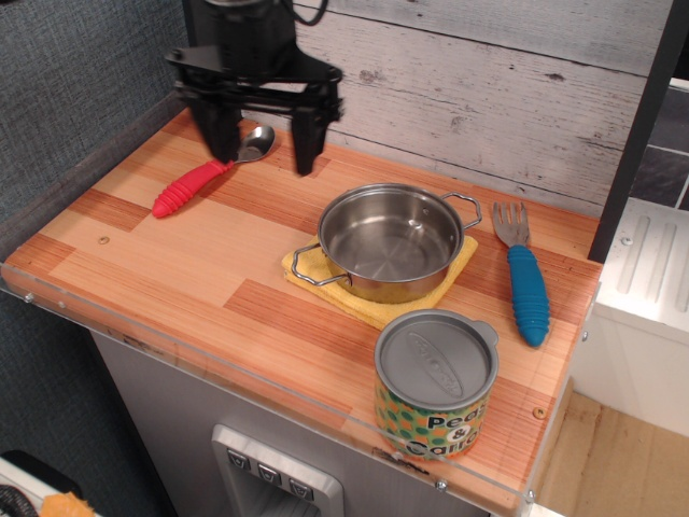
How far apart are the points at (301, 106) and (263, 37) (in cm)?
4.1
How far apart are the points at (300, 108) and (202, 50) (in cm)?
7.0
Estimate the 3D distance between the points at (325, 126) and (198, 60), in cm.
8.1
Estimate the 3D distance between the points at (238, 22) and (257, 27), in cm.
1.0
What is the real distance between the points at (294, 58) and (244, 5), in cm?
5.1
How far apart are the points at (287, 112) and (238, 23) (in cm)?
5.9
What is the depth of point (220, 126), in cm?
39.2
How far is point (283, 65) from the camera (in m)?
0.357
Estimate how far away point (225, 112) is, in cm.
39.8
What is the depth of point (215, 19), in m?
0.334
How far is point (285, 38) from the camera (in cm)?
36.2
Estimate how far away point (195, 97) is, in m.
0.372
